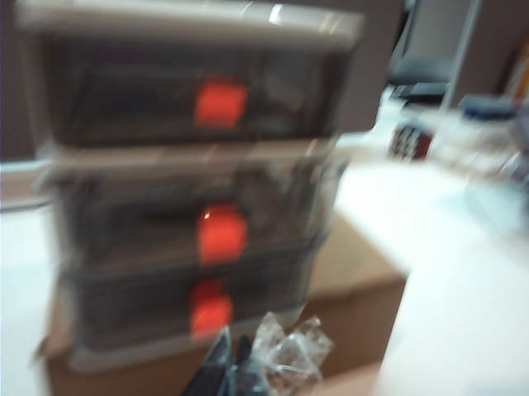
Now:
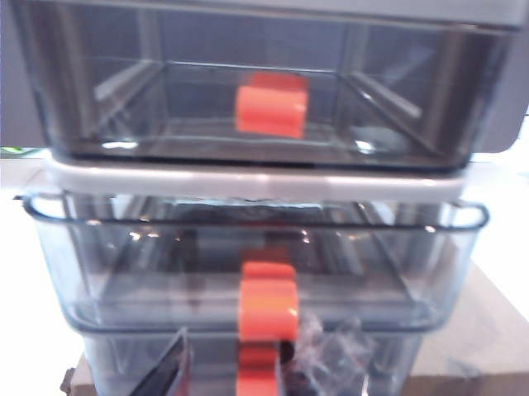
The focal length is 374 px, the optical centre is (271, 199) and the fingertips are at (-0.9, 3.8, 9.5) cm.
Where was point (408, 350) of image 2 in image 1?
[306, 270]
